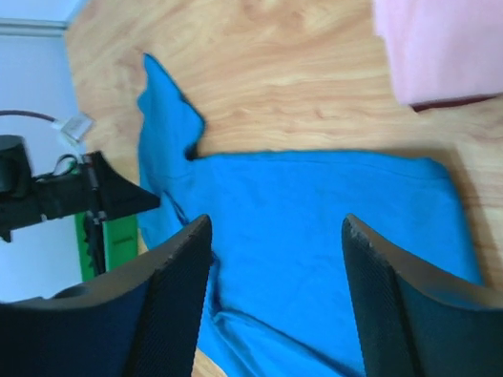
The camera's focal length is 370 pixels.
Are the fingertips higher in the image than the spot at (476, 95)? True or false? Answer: False.
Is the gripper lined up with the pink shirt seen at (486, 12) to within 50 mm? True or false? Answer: false
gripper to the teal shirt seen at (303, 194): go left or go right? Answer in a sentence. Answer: To bring the tool in line with the teal shirt seen at (303, 194), nudge it right.
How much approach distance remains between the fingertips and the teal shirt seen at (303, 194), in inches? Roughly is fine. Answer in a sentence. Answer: In the gripper's forward direction, the gap from the tips to the teal shirt seen at (303, 194) measures 4 in.
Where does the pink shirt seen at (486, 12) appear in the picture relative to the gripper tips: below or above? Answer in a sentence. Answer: The pink shirt seen at (486, 12) appears above the gripper tips in the picture.
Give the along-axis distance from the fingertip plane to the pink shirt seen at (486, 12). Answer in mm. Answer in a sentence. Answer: The axial distance from the jaws to the pink shirt seen at (486, 12) is 61 mm.
